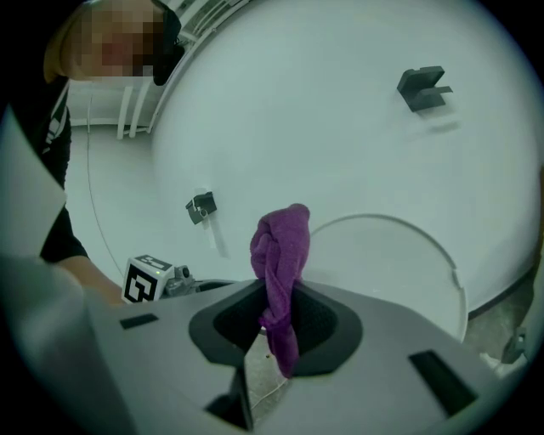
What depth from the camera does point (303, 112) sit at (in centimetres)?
38.3

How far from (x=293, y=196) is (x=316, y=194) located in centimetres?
8.6

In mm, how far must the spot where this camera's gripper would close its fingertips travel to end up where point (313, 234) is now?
103

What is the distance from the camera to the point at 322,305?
0.204 feet

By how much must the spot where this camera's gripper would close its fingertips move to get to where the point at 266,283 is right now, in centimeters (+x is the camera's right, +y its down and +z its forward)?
(0.0, -0.2, -1.4)

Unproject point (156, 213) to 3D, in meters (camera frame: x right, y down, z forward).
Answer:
(-1.413, -0.047, 1.215)

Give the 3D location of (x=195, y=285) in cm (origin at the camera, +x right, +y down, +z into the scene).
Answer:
(-13.8, 12.0, 18.8)

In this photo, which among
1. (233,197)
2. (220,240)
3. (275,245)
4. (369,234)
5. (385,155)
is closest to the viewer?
(275,245)

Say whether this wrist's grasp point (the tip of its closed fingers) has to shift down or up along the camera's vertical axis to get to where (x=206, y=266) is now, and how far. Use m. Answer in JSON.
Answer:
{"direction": "down", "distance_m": 0.327}

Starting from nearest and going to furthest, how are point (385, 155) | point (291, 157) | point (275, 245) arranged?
point (275, 245), point (385, 155), point (291, 157)

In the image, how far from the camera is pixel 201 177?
2.349 ft

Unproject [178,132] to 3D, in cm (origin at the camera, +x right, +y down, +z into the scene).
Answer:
(-81.9, -71.7, 81.3)

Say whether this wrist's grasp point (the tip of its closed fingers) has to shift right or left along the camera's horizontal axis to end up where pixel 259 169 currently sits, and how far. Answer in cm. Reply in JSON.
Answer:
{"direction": "left", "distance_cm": 5.7}

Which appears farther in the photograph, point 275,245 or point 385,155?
point 385,155

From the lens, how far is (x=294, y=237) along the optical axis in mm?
98

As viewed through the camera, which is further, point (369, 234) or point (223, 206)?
point (223, 206)

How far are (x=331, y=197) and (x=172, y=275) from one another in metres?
0.459

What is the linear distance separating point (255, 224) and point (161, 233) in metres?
1.390

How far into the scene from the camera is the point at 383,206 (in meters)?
0.327

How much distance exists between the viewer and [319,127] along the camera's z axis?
1.227 feet

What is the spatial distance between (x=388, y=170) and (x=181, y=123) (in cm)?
136.2

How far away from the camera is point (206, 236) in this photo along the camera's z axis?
73.2cm

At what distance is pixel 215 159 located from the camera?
632mm

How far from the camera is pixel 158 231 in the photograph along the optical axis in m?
1.180

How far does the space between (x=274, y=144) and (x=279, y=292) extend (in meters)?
0.511

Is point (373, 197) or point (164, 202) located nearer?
point (373, 197)

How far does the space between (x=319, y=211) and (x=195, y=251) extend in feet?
3.230
